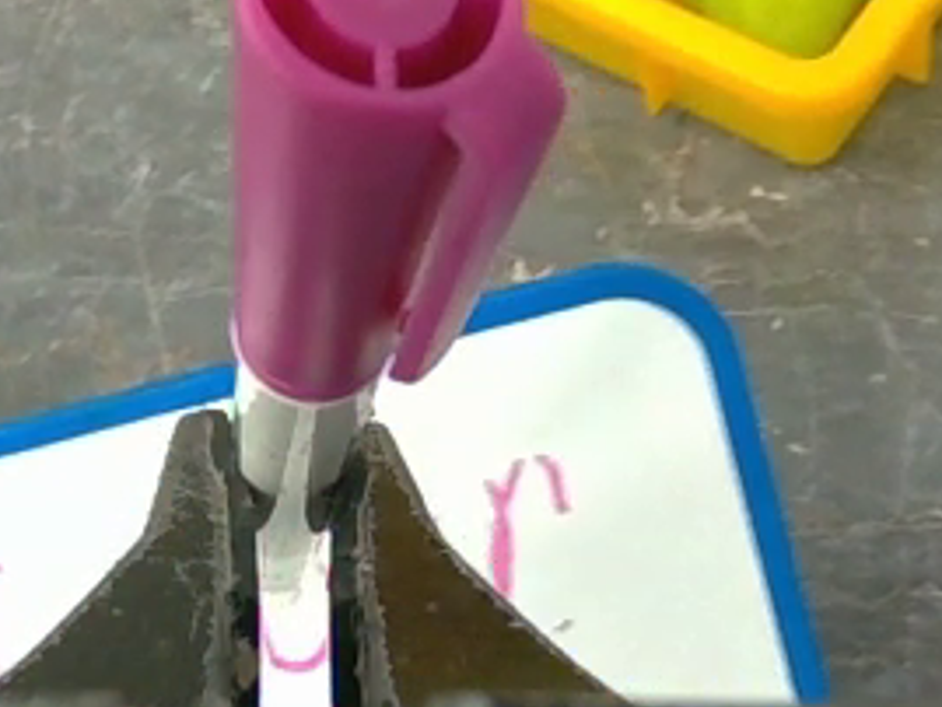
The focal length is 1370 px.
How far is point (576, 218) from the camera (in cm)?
41.4
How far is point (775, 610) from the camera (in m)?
0.236
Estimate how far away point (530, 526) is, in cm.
24.4
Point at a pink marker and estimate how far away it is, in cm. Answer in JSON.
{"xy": [400, 106], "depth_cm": 5.4}
